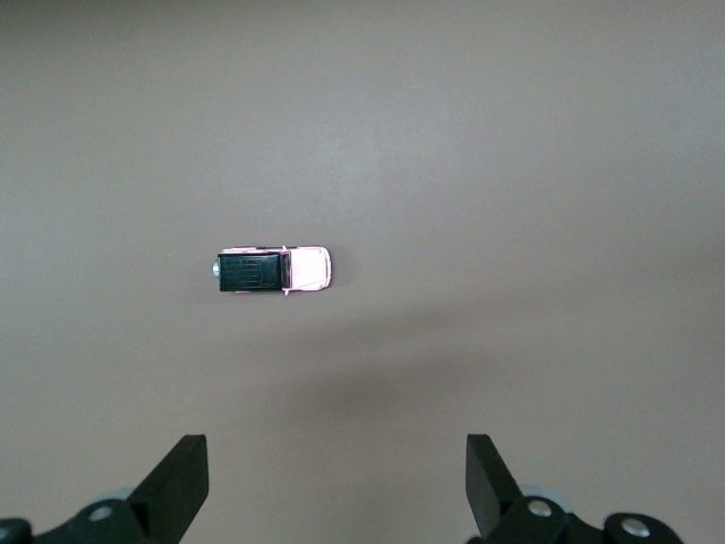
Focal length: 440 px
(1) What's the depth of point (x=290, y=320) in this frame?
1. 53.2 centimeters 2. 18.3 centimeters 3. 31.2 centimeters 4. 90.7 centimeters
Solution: 1
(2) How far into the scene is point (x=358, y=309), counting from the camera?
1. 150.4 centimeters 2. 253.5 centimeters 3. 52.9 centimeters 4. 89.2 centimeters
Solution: 3
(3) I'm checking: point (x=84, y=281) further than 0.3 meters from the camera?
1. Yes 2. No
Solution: 1
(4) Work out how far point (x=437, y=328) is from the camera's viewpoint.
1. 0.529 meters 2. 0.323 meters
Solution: 1
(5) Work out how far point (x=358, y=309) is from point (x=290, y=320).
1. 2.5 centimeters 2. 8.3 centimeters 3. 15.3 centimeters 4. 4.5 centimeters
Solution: 2
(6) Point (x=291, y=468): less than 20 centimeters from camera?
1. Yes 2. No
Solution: 2
